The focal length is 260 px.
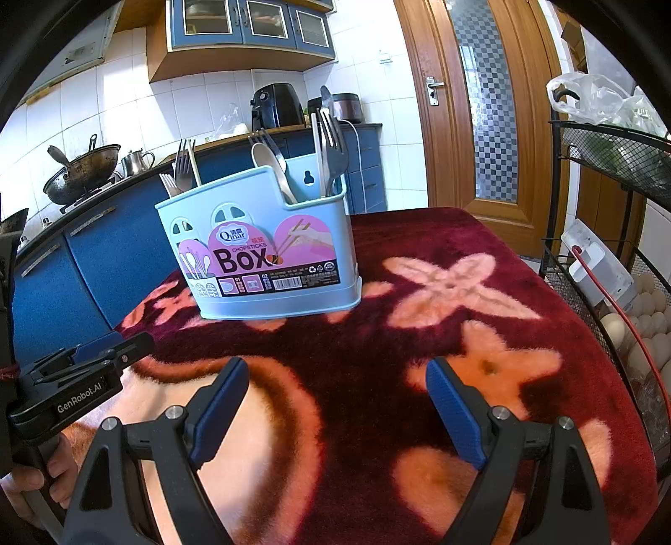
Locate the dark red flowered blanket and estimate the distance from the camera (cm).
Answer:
[461,336], 17.4 cm

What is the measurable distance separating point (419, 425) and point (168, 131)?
140.7 cm

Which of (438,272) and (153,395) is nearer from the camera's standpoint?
(153,395)

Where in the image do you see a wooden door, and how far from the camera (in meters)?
(482, 105), 0.919 meters

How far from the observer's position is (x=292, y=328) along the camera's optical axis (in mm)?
226

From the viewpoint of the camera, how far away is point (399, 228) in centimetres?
38.9

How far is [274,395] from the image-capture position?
158mm

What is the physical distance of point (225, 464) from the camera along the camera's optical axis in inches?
4.53

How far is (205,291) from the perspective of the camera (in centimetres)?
25.0

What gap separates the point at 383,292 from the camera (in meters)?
0.253

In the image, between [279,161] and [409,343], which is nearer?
[409,343]

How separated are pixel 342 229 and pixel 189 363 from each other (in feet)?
0.588

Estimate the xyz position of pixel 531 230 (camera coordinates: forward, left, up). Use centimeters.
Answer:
(112.7, -110.8, 34.4)

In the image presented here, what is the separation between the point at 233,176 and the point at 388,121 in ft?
4.976

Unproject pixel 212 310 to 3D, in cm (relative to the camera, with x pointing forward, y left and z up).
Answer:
(26.3, 13.9, -2.1)

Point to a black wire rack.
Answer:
[608,260]

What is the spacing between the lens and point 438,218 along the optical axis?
15.91 inches

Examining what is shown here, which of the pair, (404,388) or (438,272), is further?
(438,272)

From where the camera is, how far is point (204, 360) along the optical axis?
0.648 feet

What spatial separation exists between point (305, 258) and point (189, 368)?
0.141 metres
